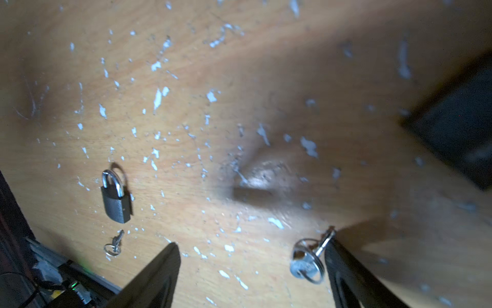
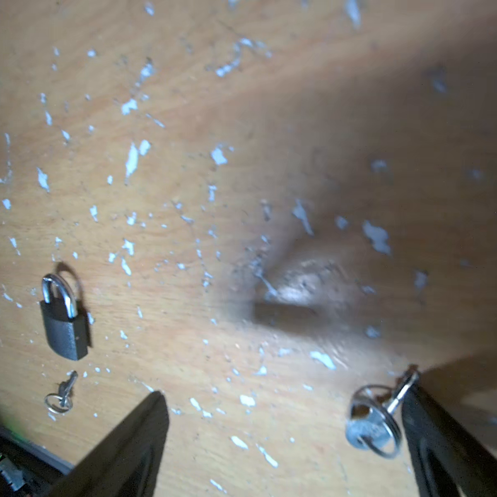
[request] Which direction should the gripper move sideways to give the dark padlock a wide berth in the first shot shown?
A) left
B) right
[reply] B
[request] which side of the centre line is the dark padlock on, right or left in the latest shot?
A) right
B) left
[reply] B
